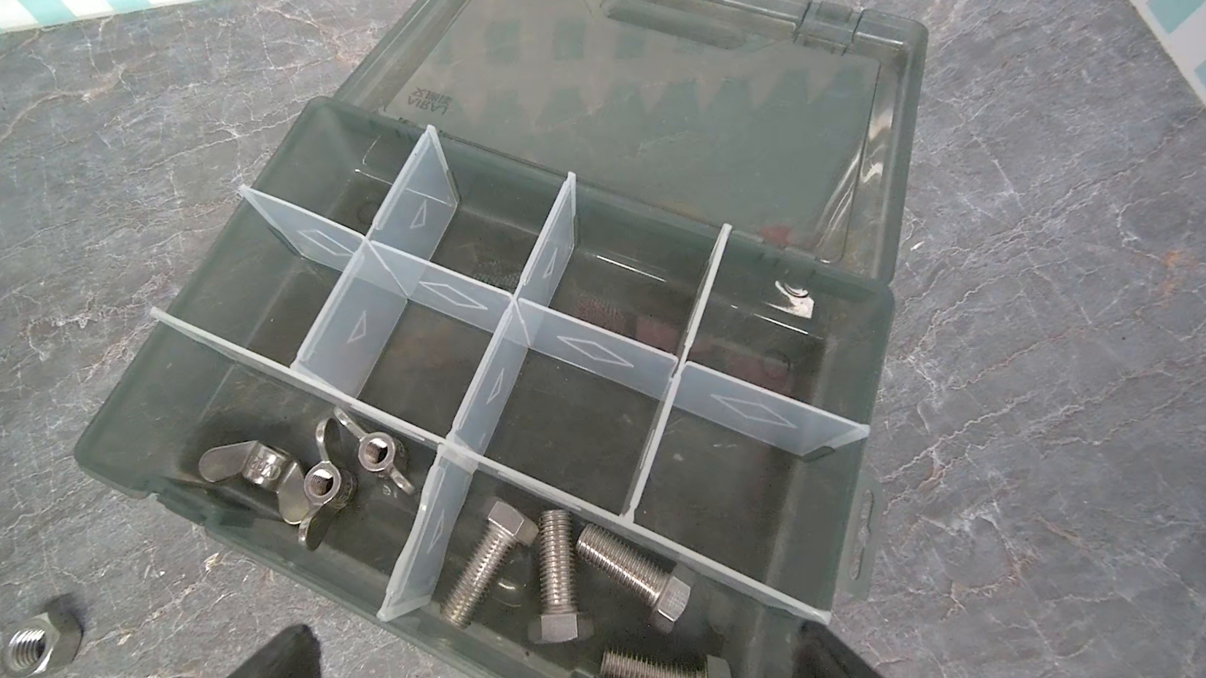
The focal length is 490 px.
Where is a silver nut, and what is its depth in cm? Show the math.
Location: (44, 643)
Endpoints: (27, 619), (53, 671)
Size in pixels = √((53 − 27)² + (671 − 619)²) = 58 px
Physical size ≈ 2.5 cm
Distance = focal length × physical size / size in pixels = 490 × 2.5 / 58 = 21.1 cm
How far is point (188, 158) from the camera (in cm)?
31.3
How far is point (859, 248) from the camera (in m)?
0.268
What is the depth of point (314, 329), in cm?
20.5
